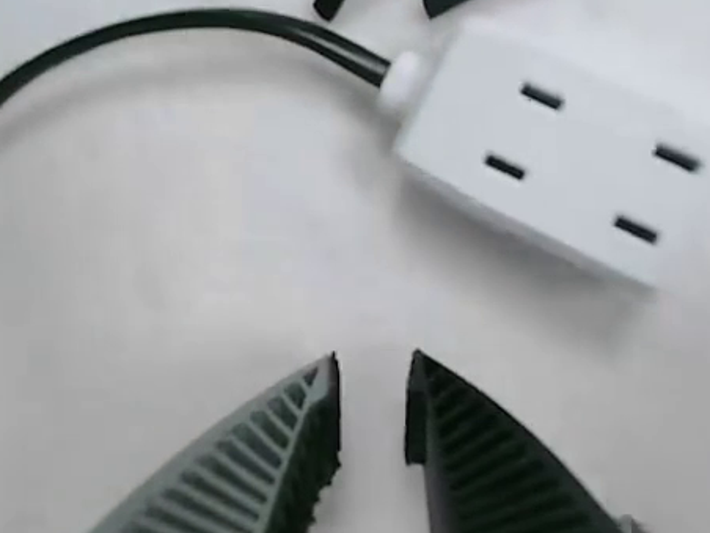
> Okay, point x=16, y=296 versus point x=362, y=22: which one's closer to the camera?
Point x=362, y=22 is nearer the lens.
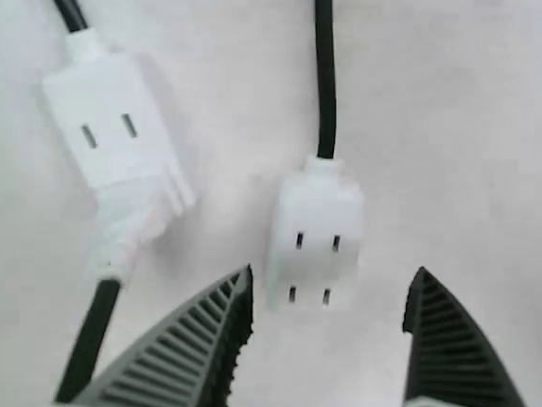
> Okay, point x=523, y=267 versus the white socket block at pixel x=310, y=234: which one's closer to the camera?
The white socket block at pixel x=310, y=234 is nearer the lens.
